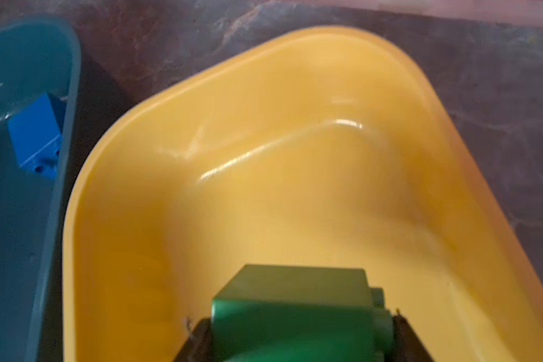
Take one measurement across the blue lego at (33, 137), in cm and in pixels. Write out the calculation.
Real span ≈ 4.5 cm
Edges: (30, 171), (37, 98)
Span in the image = √((37 - 30)² + (171 - 98)²) = 73 px
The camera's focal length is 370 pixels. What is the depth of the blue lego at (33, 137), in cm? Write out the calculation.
Distance from the camera = focal length × real span / span in the image = 370 × 4.5 / 73 = 22.8 cm
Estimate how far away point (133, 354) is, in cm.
16.0
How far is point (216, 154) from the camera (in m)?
0.209
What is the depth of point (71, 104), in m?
0.183
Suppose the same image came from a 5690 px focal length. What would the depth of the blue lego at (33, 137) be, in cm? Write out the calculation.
Distance from the camera = focal length × real span / span in the image = 5690 × 4.5 / 73 = 350.8 cm
